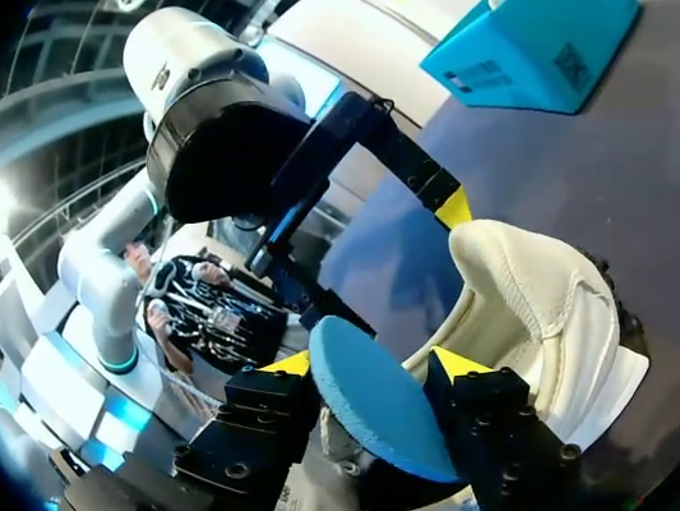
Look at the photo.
Depth-wise, of point (499,142) and point (299,394), the nearer is point (299,394).
The distance from the camera to point (341,290) comes out to 60.4 centimetres.
The camera is separated from point (251,242) by 254.1 centimetres.
